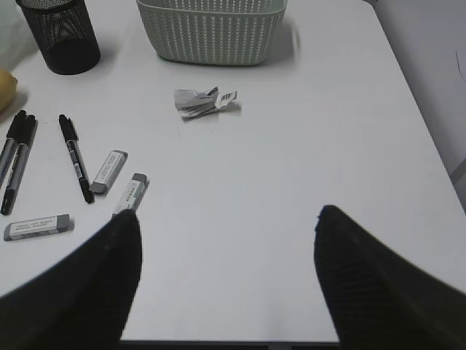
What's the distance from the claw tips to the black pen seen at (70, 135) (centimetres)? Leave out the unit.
35.7

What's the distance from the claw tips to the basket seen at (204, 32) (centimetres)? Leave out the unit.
39.3

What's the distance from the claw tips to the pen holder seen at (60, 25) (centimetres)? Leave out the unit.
43.5

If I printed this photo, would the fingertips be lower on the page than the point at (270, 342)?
no

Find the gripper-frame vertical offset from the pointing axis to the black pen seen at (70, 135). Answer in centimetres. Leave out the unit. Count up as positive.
-7.2

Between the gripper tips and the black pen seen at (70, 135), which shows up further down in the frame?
the gripper tips

